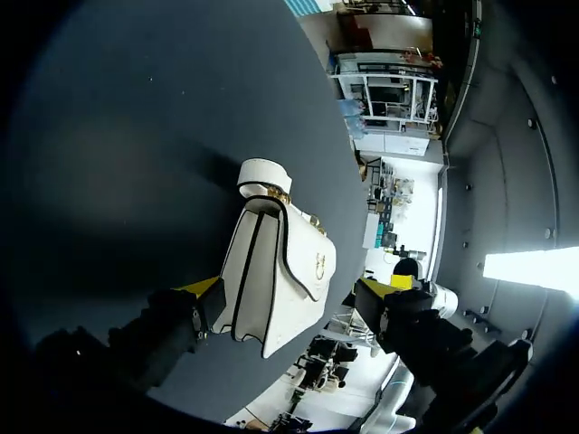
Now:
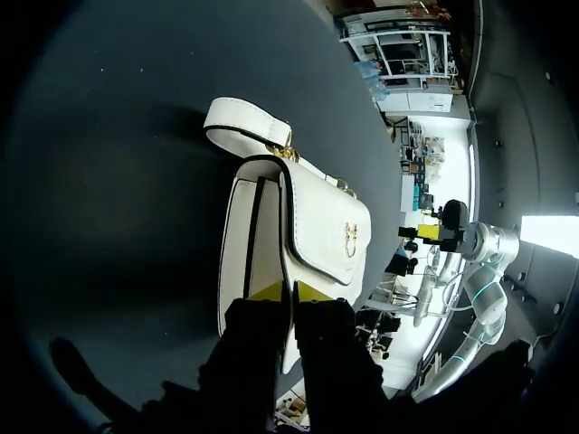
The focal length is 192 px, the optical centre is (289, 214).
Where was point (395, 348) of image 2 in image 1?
[352, 378]
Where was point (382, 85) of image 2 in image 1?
[361, 125]
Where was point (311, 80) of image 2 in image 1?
[305, 127]
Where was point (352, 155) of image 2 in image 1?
[325, 195]
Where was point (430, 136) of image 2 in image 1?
[400, 177]
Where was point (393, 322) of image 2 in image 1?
[350, 352]
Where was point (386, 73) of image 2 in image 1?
[368, 114]
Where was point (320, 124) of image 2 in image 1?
[305, 168]
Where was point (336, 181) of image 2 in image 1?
[309, 217]
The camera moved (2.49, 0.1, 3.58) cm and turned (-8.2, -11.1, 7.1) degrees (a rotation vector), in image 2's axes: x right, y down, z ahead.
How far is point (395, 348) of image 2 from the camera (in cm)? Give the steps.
Same point in image 1: (352, 378)
Lens distortion: too large to triangulate
Estimated depth ≈ 407.8 cm
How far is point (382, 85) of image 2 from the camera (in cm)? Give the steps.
Same point in image 1: (361, 125)
Lens distortion: too large to triangulate
Estimated depth ≈ 254.4 cm
